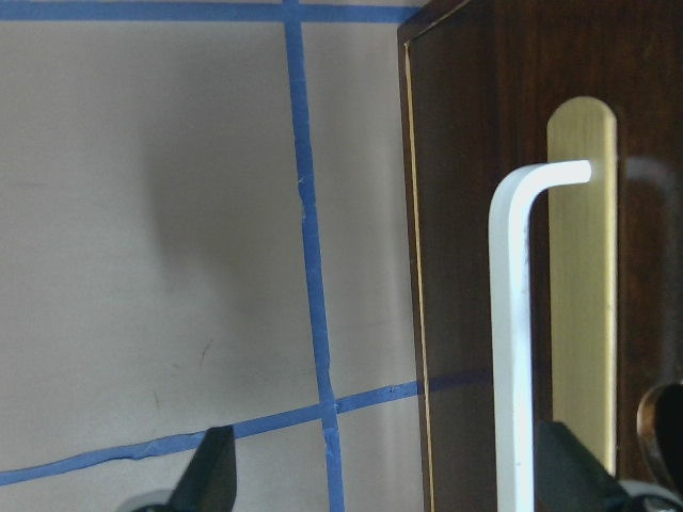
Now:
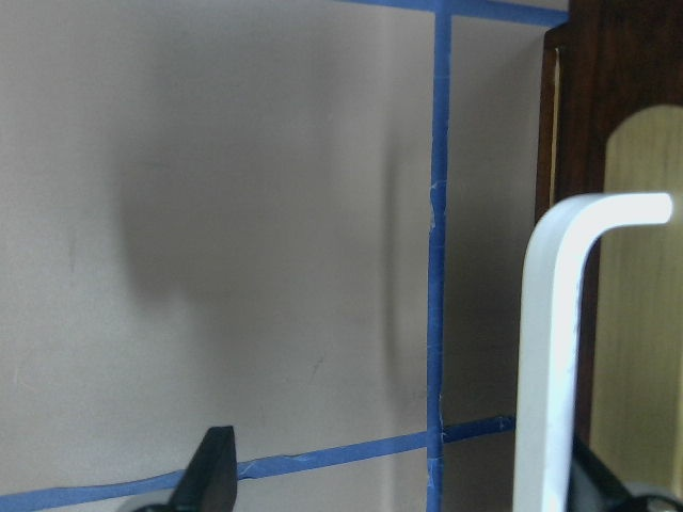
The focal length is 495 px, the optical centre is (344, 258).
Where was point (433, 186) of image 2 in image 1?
[300, 180]
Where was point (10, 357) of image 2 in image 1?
out of view
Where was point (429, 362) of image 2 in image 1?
[315, 341]
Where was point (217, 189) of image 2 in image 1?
[89, 200]
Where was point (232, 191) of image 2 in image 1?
[104, 201]
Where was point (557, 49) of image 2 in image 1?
[405, 44]
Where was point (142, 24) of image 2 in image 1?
[1, 59]
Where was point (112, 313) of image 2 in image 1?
[4, 318]
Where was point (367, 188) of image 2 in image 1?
[235, 187]
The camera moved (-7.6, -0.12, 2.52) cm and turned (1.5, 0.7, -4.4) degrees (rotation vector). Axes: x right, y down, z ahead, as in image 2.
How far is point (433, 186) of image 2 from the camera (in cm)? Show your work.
Match in image 1: (300, 180)
Lens distortion: small
Without the rotation = (300, 180) rotated by (-1.5, -0.7, 4.4) degrees = (300, 190)
Shift in x = 300 - 433 = -133 px
Pixels from centre = 300 - 344 = -44 px
Depth = (focal length * move right - pixels from centre * move ahead) / shift = (495 * (-7.6) - (-44) * 2.52) / (-133) = (-3762 - (-110.88)) / (-133) = -3651.12 / (-133) = 27.5 cm
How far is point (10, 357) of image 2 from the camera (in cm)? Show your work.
Match in image 1: out of view, so can't triangulate
Depth ≈ 22.1 cm
